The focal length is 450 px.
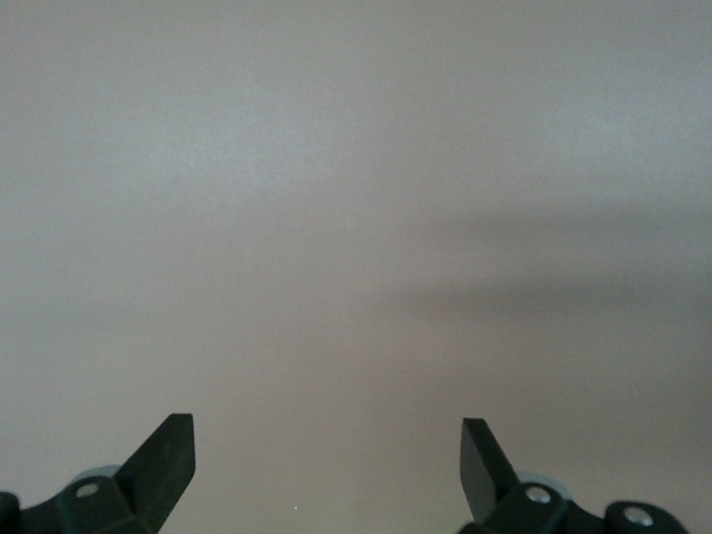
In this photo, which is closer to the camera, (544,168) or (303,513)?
(544,168)

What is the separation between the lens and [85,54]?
557 mm

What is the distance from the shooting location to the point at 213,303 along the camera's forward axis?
607 millimetres

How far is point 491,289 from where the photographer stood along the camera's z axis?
0.585m

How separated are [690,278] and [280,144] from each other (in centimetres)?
54.7

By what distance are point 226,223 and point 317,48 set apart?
0.798ft

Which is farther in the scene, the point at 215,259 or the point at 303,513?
the point at 303,513

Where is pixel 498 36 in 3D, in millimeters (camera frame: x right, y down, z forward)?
(167, -270, 531)

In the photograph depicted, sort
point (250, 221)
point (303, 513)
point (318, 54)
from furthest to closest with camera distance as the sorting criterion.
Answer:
point (303, 513), point (250, 221), point (318, 54)

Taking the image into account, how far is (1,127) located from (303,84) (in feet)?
1.289

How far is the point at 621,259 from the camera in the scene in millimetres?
571

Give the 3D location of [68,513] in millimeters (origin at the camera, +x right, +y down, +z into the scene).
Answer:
(-66, 56, 102)

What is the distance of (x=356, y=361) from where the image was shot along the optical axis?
61.2 cm

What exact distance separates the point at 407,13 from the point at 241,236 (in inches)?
13.27

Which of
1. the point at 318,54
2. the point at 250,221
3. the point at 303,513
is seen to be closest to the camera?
the point at 318,54

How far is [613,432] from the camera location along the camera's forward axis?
61.2cm

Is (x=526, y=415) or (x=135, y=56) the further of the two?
(x=526, y=415)

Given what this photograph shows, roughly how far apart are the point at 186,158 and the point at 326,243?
0.208 m

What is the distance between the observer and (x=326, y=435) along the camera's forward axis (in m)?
0.635

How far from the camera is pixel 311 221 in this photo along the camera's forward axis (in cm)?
58.1

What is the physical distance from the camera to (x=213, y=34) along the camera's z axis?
1.791 feet

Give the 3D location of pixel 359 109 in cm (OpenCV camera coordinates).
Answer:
(0.4, -19.2, 55.4)

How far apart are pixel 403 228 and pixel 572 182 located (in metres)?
0.214
